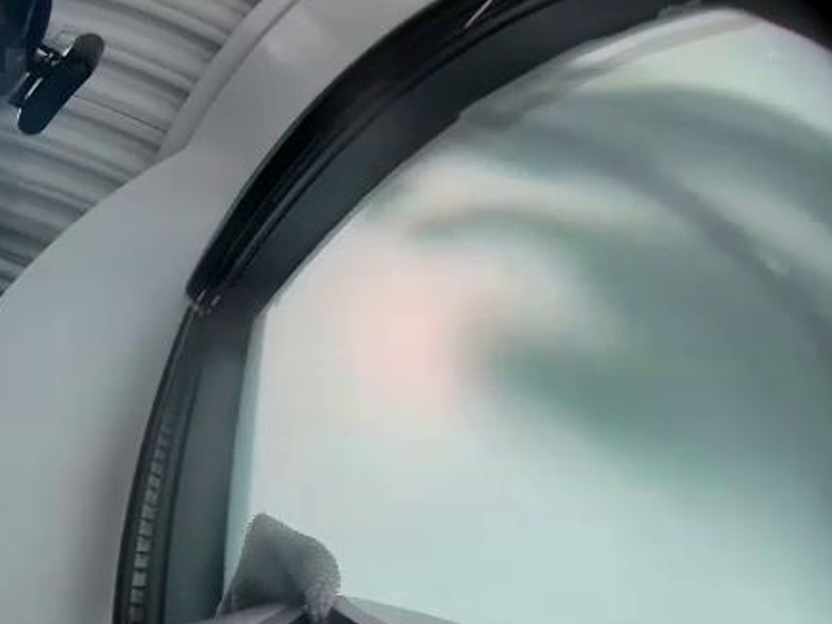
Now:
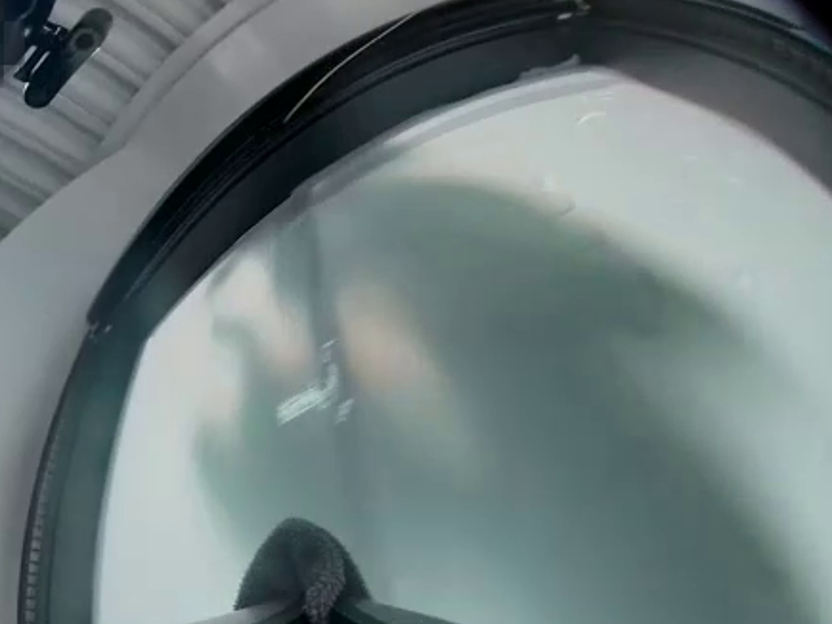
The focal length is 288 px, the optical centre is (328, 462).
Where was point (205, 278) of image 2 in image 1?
[349, 218]
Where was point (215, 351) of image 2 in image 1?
[451, 258]
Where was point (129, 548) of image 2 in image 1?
hidden
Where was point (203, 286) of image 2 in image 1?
[352, 224]
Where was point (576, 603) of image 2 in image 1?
out of view
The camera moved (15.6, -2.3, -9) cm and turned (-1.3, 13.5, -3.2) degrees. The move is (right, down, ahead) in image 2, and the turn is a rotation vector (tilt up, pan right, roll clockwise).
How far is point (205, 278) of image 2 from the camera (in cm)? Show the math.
In image 1: (349, 218)
Lens distortion: too large to triangulate
Estimated depth ~ 36.4 cm
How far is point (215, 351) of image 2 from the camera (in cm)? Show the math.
In image 1: (451, 258)
Lens distortion: too large to triangulate
Estimated depth ~ 25.6 cm
